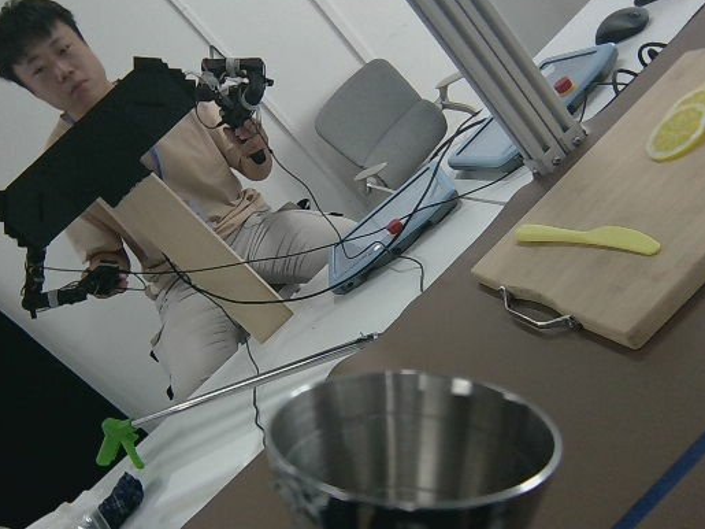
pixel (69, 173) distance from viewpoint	1.16 m
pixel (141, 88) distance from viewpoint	1.17 m
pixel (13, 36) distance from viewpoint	1.61 m
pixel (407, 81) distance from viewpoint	2.60 m
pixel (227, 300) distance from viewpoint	1.27 m
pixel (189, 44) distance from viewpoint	2.42 m
